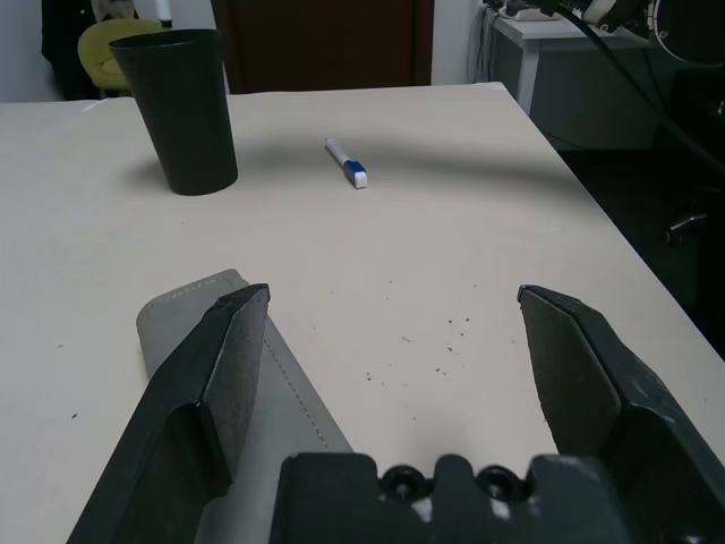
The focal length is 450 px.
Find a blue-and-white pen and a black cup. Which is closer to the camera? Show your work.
Blue-and-white pen: pixel (354, 169), depth ≈ 39.4 cm
Black cup: pixel (172, 68), depth ≈ 35.0 cm
Compare the depths: 35.0 < 39.4
Closer: black cup
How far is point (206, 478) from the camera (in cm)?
8.4
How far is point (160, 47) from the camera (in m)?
0.34
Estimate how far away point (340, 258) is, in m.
0.30
